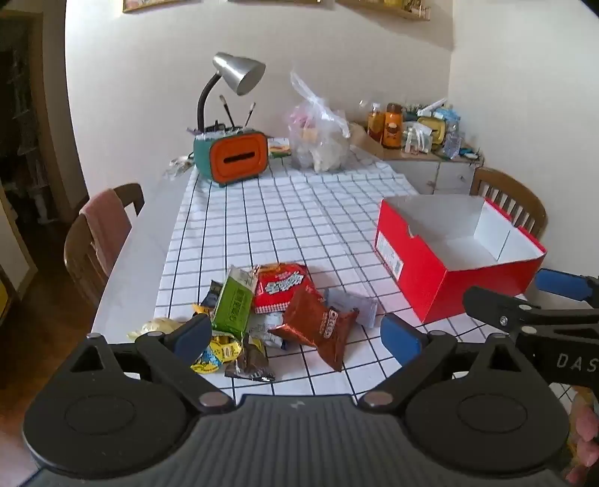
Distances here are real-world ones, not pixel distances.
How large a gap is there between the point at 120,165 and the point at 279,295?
1110mm

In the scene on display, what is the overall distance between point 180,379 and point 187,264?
17.25 inches

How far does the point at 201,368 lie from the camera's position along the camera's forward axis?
1.016ft

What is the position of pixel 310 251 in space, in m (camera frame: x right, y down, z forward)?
(0.025, 0.004, 0.523)

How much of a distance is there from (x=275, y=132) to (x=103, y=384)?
4.059 feet

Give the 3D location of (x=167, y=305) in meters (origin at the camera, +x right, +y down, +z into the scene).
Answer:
(-0.201, 0.087, 0.394)

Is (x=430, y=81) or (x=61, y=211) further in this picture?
(x=61, y=211)

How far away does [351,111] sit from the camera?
116.0cm

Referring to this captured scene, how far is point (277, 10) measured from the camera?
825 mm

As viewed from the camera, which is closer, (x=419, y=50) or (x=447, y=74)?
(x=419, y=50)

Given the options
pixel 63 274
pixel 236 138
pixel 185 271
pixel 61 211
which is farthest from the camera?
pixel 61 211

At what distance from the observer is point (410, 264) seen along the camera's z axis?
40.4 centimetres

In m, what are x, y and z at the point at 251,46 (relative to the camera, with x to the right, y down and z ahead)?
(-0.184, -0.823, 0.904)

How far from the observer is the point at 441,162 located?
103.5 centimetres

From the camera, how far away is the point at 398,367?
0.331m

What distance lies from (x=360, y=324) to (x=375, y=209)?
1.206 ft

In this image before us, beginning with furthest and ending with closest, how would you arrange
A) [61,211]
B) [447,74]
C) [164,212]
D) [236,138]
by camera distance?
[61,211] > [447,74] > [236,138] > [164,212]

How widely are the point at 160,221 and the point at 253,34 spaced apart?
86.6cm

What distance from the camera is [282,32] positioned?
35.06 inches

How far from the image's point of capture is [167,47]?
2.664ft

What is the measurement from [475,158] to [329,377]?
1.247 meters

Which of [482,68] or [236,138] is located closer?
[236,138]

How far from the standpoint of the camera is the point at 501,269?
331 millimetres
